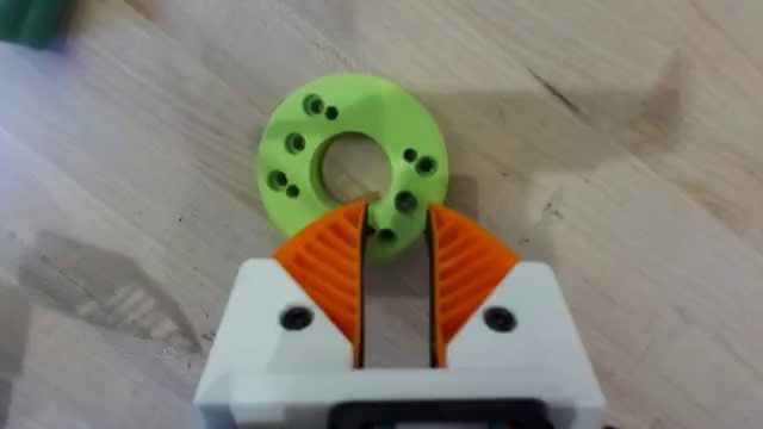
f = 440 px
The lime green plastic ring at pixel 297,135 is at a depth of 20.0 cm.
